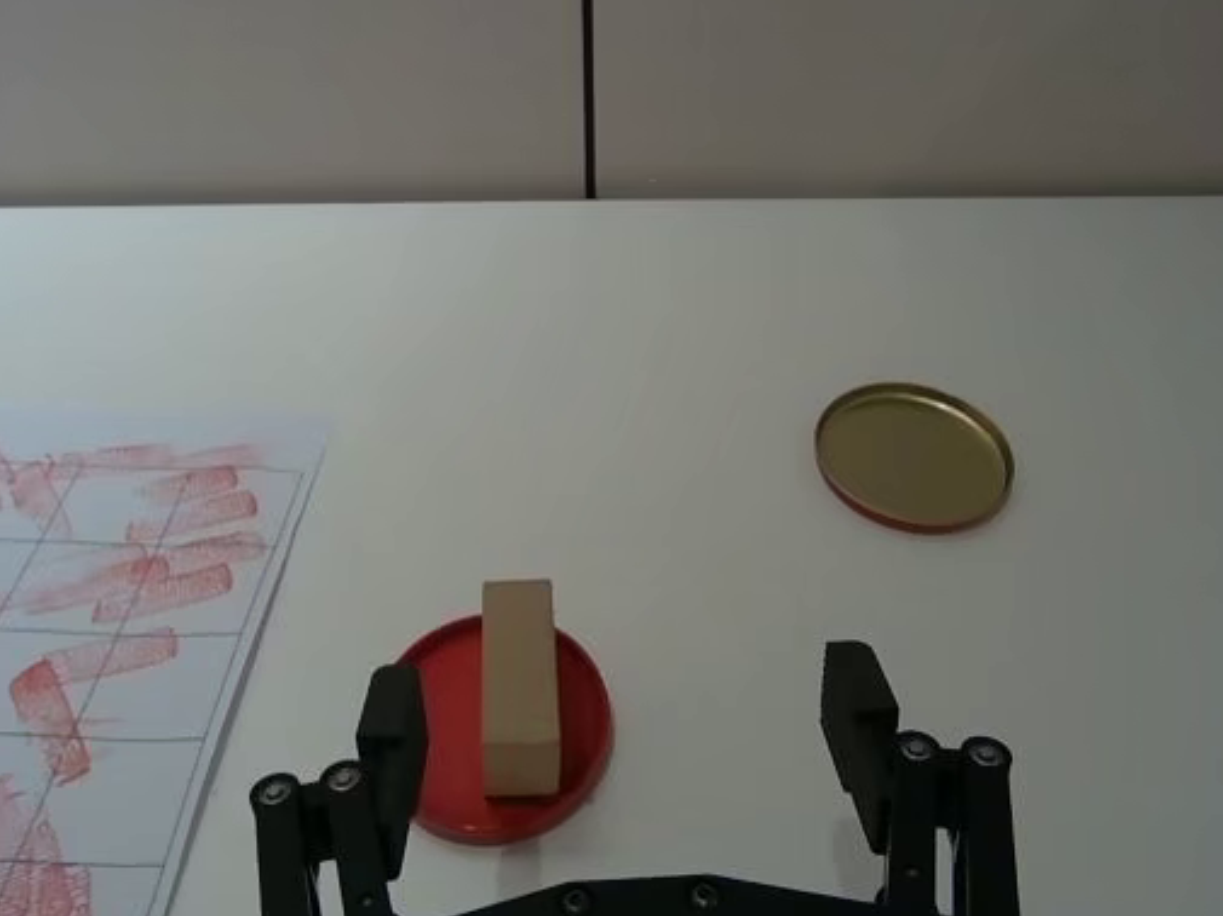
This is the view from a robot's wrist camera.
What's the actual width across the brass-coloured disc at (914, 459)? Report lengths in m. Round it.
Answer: 0.07 m
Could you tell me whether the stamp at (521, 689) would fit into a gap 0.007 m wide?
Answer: nope
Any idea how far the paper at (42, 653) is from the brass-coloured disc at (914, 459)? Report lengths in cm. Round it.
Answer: 28 cm
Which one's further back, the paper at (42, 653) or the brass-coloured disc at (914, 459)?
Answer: the brass-coloured disc
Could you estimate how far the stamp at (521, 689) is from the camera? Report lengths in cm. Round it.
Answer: 22 cm
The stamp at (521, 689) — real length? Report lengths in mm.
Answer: 53 mm
